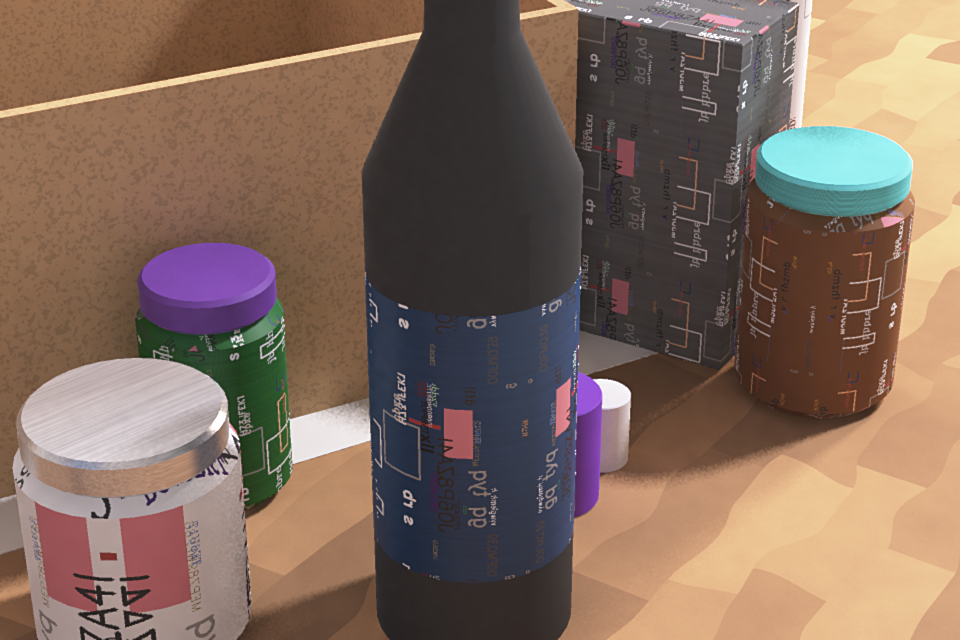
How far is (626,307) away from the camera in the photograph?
2.975 ft

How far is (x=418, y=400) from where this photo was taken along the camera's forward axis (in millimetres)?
653

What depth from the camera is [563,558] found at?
704 mm

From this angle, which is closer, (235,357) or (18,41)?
(235,357)

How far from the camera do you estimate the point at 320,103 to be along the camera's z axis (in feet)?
2.603

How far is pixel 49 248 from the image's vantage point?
30.00 inches

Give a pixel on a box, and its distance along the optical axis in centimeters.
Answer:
[674,162], 85.8 centimeters

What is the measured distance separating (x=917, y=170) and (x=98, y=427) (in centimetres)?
59.1

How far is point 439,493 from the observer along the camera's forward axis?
66.8cm

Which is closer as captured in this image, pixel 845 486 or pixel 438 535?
pixel 438 535

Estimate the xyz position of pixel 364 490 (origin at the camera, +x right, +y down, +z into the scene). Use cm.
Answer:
(-4.9, 7.3, 80.7)

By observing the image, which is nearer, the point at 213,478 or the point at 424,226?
the point at 424,226

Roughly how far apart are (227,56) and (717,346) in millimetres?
367

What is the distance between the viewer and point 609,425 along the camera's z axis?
80.7cm

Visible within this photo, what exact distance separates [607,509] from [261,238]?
0.187m

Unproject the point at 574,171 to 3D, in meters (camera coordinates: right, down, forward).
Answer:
(0.032, -0.050, 0.636)

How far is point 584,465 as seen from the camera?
0.779 metres

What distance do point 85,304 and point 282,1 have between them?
36.3cm
